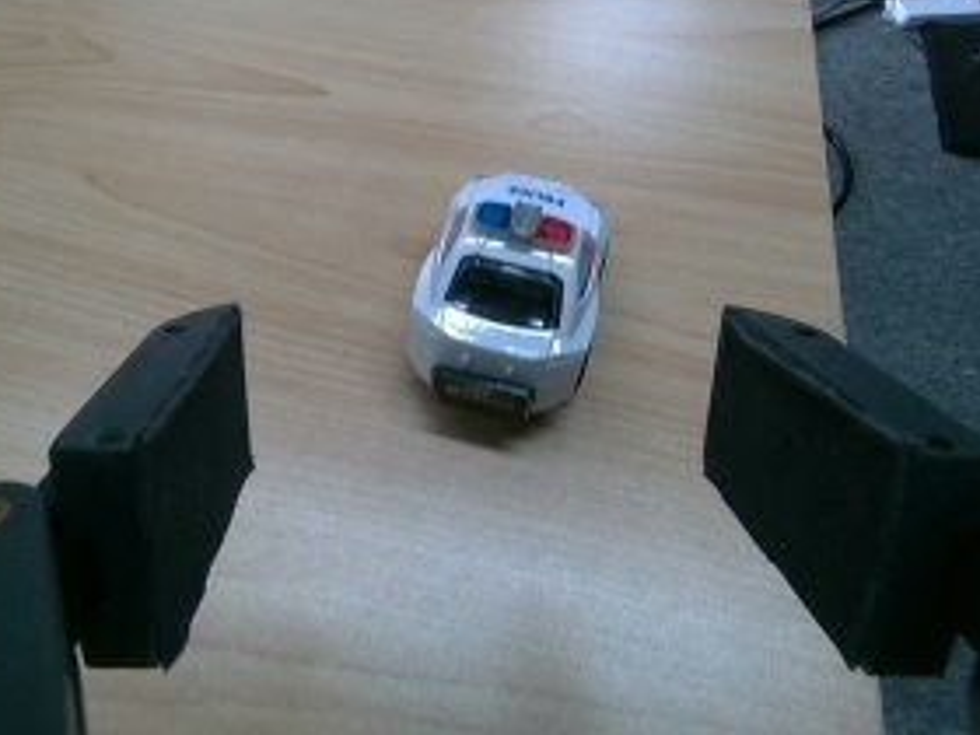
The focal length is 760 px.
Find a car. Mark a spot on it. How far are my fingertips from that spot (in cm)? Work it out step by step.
Where the fingertips would meet: pixel (471, 358), depth ~ 11.2 cm
Car: pixel (512, 292), depth ~ 16.1 cm
Ahead = object depth - fingertip depth = 16.1 - 11.2 = 4.9 cm
Right of the fingertips ~ 1.3 cm
Down from the fingertips ~ -1.1 cm
Total distance = sqrt(ahead**2 + right**2 + down**2) = sqrt(4.9**2 + 1.3**2 + (-1.1)**2) = 5.2 cm
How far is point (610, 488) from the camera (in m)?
0.167
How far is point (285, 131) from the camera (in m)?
0.227
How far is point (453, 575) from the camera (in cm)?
15.6
